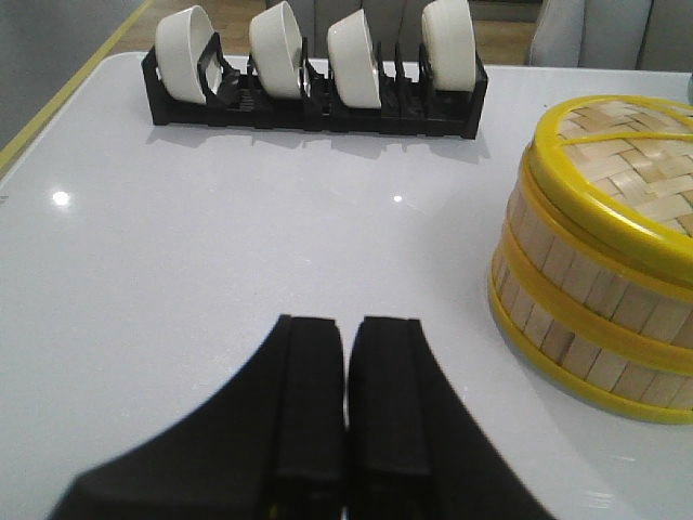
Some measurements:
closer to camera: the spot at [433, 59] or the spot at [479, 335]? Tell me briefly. Closer: the spot at [479, 335]
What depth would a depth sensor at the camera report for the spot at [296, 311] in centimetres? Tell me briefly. 44.2 cm from the camera.
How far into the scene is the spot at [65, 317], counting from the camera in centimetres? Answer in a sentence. It's about 42.2 cm away.
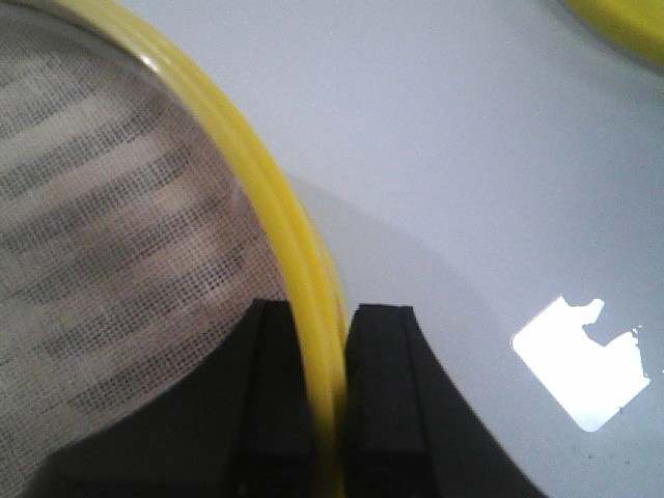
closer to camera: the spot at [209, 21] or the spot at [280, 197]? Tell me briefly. Closer: the spot at [280, 197]
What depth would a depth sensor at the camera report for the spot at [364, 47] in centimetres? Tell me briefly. 24.2 cm from the camera.
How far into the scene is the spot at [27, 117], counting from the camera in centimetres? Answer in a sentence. It's about 16.1 cm away.
